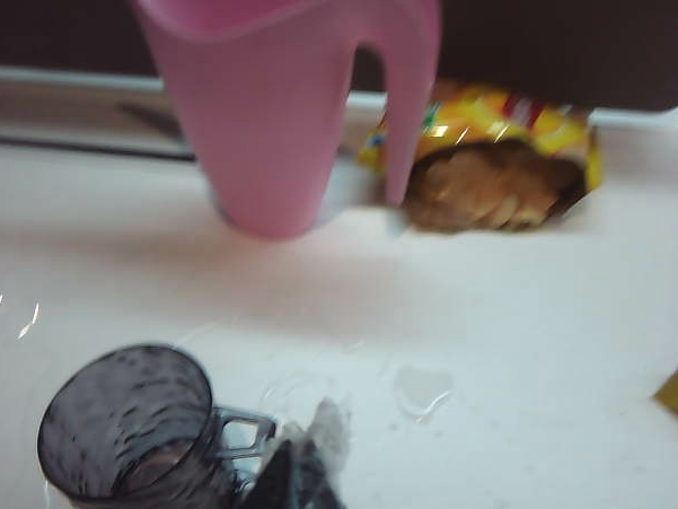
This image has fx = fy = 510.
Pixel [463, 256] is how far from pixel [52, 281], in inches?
Around 13.7in, point to point.
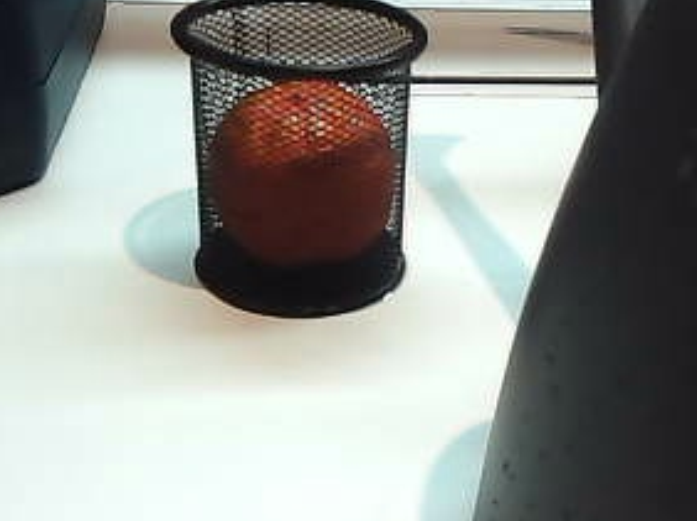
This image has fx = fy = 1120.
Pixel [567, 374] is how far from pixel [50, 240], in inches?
Around 10.9in, point to point.
